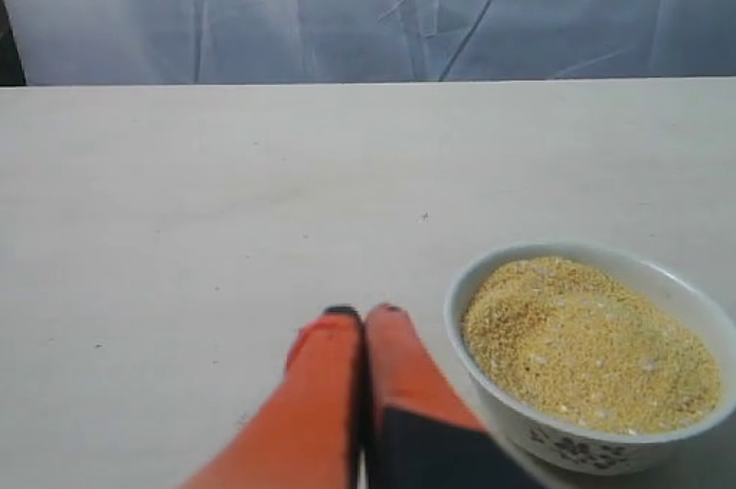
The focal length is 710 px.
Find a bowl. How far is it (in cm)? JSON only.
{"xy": [573, 448], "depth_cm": 27.4}
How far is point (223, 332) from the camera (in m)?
0.39
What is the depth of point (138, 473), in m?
0.32
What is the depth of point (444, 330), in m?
0.39
